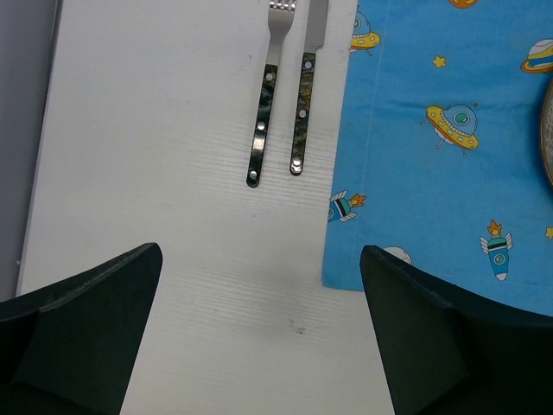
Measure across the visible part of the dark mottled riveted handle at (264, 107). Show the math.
Real size ~ 11.6 cm
Endpoints: (251, 187), (272, 64)
Size in the image = sqrt((272 - 251)**2 + (187 - 64)**2) = 125 px
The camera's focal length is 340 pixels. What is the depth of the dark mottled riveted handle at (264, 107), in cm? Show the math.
Depth = focal length * real size / size in the image = 340 * 11.6 / 125 = 31.6 cm
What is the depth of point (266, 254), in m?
0.327
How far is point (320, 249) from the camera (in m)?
0.324
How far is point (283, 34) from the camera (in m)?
0.321
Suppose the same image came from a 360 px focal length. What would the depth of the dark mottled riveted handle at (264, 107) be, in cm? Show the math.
Depth = focal length * real size / size in the image = 360 * 11.6 / 125 = 33.4 cm
